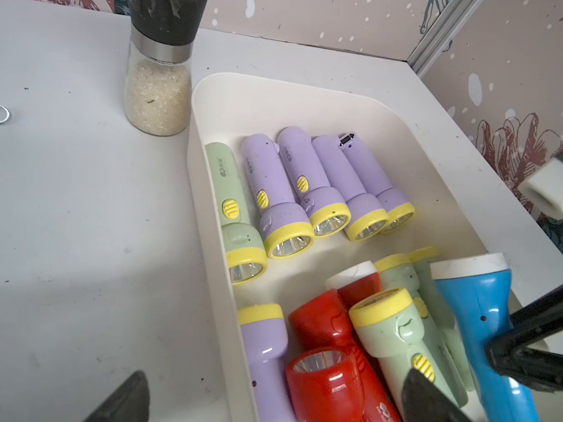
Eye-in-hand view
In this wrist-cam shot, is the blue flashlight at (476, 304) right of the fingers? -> Yes
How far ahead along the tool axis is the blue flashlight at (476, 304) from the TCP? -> That'd be 0.082 m.
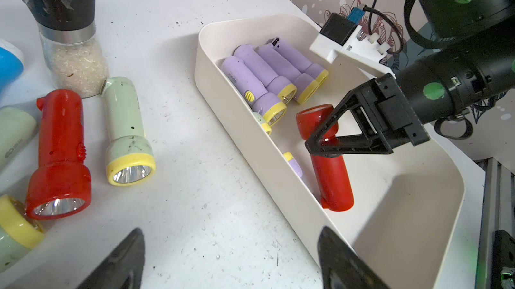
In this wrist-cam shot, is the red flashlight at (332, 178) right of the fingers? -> Yes
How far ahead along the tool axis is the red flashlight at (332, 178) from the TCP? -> That'd be 0.132 m.
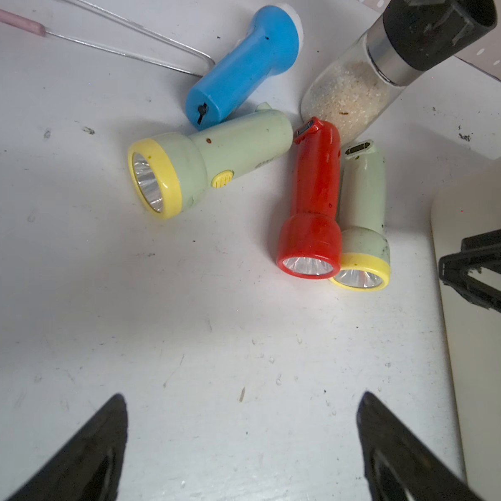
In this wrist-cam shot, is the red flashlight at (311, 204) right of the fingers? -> Yes
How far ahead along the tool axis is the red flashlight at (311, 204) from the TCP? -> That'd be 0.131 m.
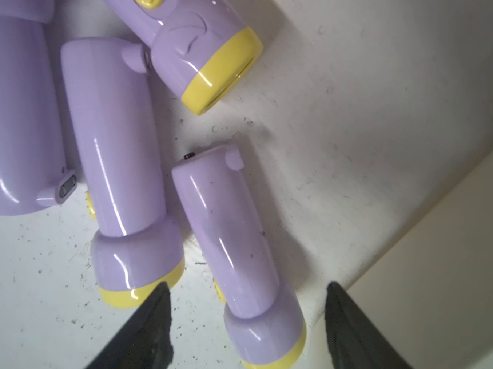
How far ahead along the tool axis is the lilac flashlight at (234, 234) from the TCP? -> That'd be 0.033 m.
